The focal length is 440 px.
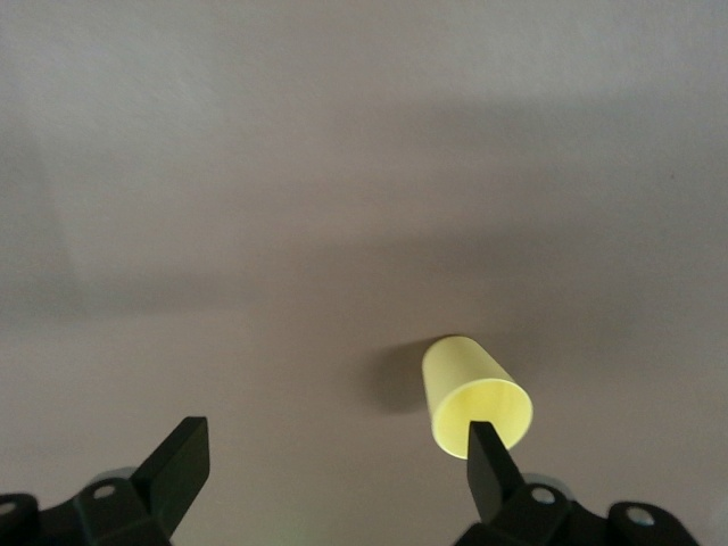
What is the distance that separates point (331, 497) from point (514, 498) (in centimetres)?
40.1

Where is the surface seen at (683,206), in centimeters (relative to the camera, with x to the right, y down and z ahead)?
(26.7, -6.0, 37.0)

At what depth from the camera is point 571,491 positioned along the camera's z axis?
1.605ft

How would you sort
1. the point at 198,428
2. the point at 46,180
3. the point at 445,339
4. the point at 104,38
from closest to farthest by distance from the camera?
the point at 198,428 → the point at 104,38 → the point at 46,180 → the point at 445,339

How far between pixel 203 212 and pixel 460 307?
0.737ft

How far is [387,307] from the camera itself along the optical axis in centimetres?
37.8

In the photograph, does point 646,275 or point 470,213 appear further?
point 646,275

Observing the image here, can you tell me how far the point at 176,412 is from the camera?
39.8cm

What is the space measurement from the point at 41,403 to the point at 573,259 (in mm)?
478

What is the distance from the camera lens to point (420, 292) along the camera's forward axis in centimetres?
37.6

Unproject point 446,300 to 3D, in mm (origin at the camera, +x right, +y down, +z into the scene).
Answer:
(68, 20, 381)

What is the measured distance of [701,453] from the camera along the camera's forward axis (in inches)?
19.12

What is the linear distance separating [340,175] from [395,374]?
0.19m

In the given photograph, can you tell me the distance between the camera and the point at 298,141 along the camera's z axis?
1.045 feet

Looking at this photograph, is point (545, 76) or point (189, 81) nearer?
point (189, 81)

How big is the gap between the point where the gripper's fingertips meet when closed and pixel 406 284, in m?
0.22

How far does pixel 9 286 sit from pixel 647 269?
529mm

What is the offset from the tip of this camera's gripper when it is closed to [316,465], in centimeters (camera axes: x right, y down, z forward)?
(-4.0, 12.5, 27.4)

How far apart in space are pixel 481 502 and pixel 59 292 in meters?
0.35

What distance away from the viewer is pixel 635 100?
0.33 m

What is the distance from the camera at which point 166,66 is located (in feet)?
0.96

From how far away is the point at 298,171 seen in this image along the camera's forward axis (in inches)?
12.86

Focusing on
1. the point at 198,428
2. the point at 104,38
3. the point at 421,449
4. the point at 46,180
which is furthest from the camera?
the point at 421,449

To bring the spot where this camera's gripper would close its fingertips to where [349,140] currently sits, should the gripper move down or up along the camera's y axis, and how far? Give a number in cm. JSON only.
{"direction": "up", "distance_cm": 16.3}

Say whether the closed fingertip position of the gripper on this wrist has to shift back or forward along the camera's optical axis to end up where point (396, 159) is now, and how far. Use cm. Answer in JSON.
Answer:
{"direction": "forward", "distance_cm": 16.7}

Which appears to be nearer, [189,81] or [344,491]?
[189,81]

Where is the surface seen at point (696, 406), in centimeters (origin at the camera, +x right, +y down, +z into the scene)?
(34.5, 13.5, 45.9)
